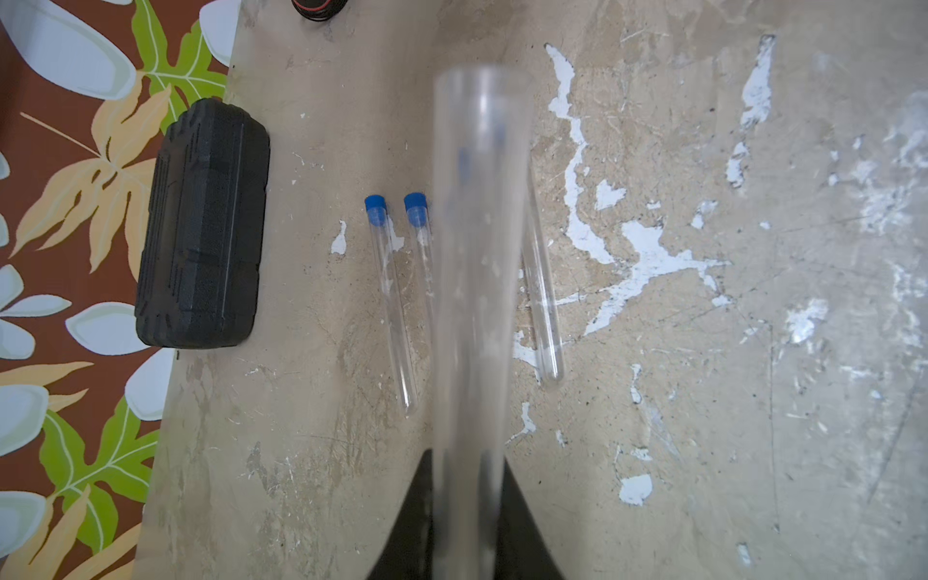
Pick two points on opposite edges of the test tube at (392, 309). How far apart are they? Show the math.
True span ≈ 16.1 cm
Opposite edges: (374, 195), (409, 414)
Apparent span = √((409 − 374)² + (414 − 195)²) = 222 px
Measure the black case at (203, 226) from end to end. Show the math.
True span ≈ 24.1 cm
Opposite edges: (191, 348), (217, 100)
Apparent span = √((217 − 191)² + (348 − 100)²) = 249 px
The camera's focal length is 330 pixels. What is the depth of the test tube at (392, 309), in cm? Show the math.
Depth = focal length × true span ÷ apparent span = 330 × 16.1 ÷ 222 = 23.9 cm
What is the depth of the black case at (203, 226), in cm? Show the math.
Depth = focal length × true span ÷ apparent span = 330 × 24.1 ÷ 249 = 31.9 cm
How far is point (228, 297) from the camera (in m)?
0.33
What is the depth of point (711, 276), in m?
0.15
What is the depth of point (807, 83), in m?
0.14
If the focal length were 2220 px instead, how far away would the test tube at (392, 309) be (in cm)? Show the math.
Depth = focal length × true span ÷ apparent span = 2220 × 16.1 ÷ 222 = 161.0 cm
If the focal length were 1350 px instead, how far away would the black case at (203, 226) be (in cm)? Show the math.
Depth = focal length × true span ÷ apparent span = 1350 × 24.1 ÷ 249 = 130.7 cm
